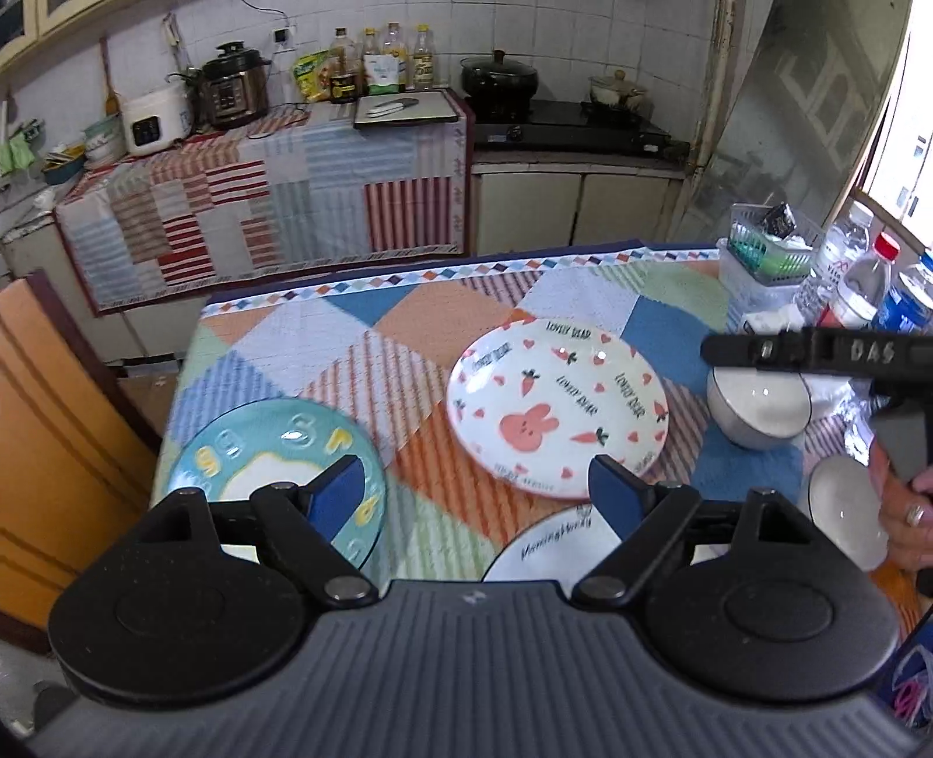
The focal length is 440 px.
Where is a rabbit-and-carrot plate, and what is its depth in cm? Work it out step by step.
Pixel: (557, 409)
Endpoints: (449, 380), (666, 435)
Span in pixels = sqrt((666 - 449)**2 + (435 - 380)**2) = 224 px
Actual span ~ 20.1 cm
Distance = focal length * actual span / span in pixels = 440 * 20.1 / 224 = 39.5 cm
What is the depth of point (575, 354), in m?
0.443
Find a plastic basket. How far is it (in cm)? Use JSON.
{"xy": [764, 251], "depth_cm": 45.8}
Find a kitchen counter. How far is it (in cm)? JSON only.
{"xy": [263, 193], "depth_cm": 106.0}
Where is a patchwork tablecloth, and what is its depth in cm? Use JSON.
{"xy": [403, 327], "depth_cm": 48.3}
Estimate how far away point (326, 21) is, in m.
1.061
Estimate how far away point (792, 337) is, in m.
0.157
